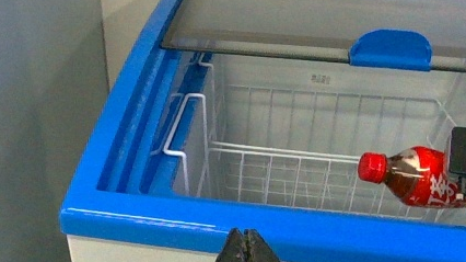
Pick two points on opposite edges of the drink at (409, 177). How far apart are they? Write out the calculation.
Physical span ≈ 7.7 cm
Edge pixels: (359, 177), (446, 177)
Apparent span = 446 − 359 = 87 px
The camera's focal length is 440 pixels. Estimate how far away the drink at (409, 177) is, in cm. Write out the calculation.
Depth = focal length × physical span / apparent span = 440 × 7.7 / 87 = 38.9 cm
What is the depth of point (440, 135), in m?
0.763
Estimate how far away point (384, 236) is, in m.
0.285
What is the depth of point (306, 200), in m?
0.713
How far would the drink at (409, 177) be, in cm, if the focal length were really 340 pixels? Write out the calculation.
Depth = focal length × physical span / apparent span = 340 × 7.7 / 87 = 30.1 cm
